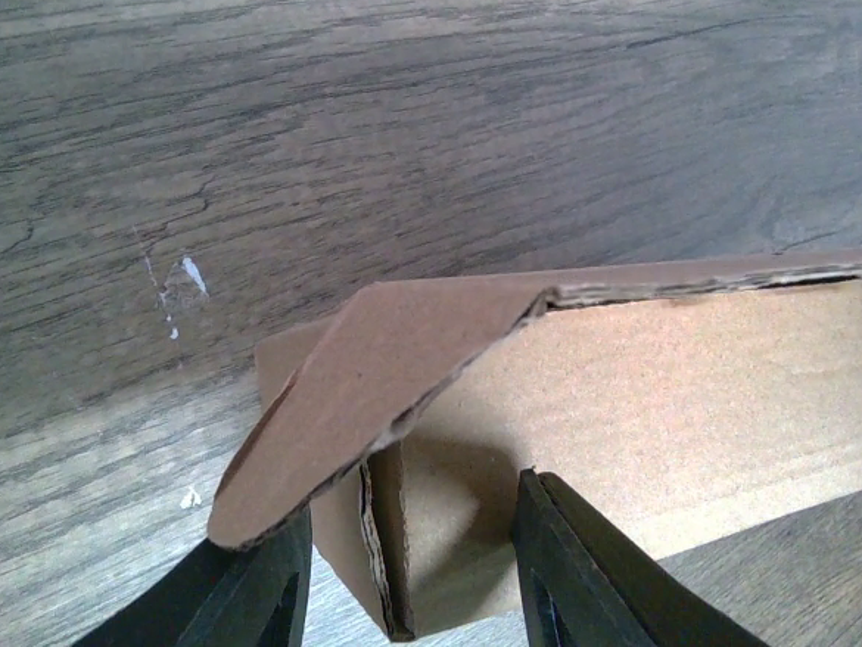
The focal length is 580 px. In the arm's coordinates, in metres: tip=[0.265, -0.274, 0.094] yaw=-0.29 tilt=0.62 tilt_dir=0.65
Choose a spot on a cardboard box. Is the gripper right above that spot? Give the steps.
Cardboard box: at (696, 395)
Spot straight below the gripper: (413, 508)
Offset right in the image ≈ 0.056 m
Offset up in the image ≈ 0.017 m
Image right, in the arm's axes = (cos(yaw), sin(yaw)) = (cos(-0.29), sin(-0.29)) = (0.958, -0.286)
Image up, in the arm's axes = (-sin(yaw), cos(yaw)) = (0.286, 0.958)
Move = offset right · image right + offset up · image up = 0.056 · (0.958, -0.286) + 0.017 · (0.286, 0.958) = (0.059, 0.000) m
Target = tip + move = (0.265, -0.274) + (0.059, 0.000) = (0.324, -0.274) m
Length of the move = √(0.059² + 0.000²) = 0.059 m
Lined up (within 0.02 m)? 0.059 ≥ 0.02, so no
